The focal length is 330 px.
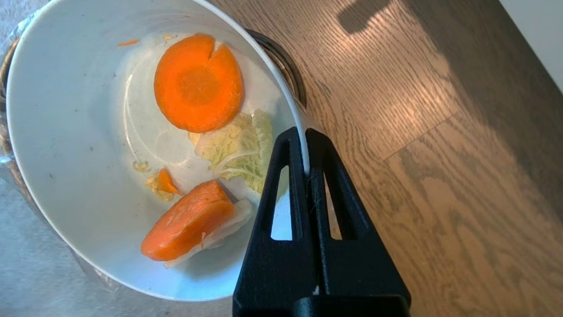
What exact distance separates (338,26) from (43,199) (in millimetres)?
439

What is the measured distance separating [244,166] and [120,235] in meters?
0.065

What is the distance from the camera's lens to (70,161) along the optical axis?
14.2cm

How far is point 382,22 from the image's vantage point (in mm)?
462

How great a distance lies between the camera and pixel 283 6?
476mm

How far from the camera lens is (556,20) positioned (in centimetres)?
28.4

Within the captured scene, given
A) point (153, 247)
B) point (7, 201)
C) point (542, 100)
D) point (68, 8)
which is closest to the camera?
point (68, 8)

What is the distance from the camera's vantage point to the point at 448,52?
1.500 feet

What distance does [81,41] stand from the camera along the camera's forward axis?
12.4cm

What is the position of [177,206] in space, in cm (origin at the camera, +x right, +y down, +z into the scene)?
(-4.6, 2.1, 14.3)

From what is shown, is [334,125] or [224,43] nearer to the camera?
[224,43]

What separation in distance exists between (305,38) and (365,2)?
0.319 ft

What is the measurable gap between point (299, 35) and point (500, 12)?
0.903 feet

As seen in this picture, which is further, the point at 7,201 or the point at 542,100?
the point at 7,201

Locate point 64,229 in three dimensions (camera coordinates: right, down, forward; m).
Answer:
(-0.090, 0.029, 0.134)

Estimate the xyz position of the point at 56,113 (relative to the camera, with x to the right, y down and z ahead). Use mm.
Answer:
(-94, -19, 134)

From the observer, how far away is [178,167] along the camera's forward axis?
158mm

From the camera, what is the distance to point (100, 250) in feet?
0.454

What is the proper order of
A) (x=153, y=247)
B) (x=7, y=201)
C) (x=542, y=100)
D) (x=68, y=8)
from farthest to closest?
1. (x=7, y=201)
2. (x=542, y=100)
3. (x=153, y=247)
4. (x=68, y=8)

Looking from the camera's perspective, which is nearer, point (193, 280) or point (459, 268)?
point (193, 280)

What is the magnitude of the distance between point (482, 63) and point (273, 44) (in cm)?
29.8

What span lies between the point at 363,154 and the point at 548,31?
0.865 feet

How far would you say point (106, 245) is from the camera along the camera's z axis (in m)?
0.141
